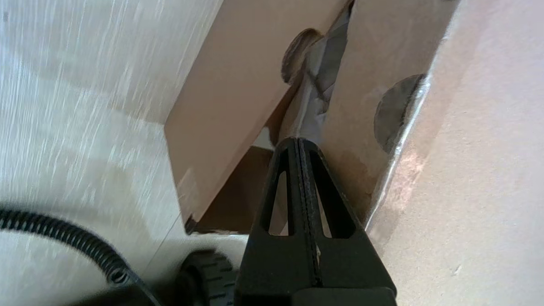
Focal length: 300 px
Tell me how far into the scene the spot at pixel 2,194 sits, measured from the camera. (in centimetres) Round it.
28 centimetres
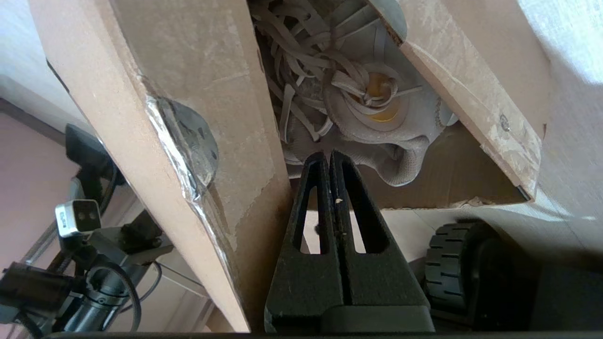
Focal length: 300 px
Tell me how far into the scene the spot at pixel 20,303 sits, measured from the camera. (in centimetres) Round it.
31 centimetres
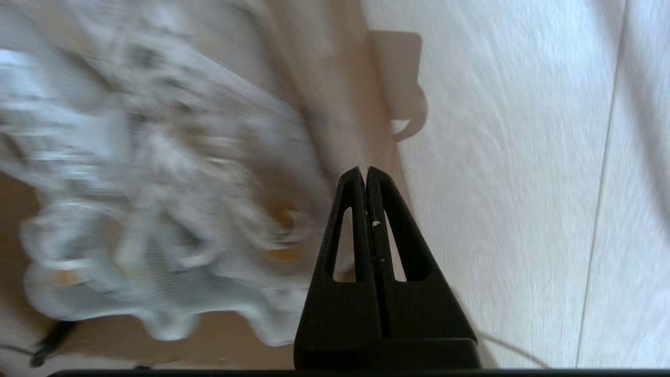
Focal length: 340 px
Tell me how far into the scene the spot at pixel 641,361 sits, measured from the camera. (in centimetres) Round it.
34 centimetres
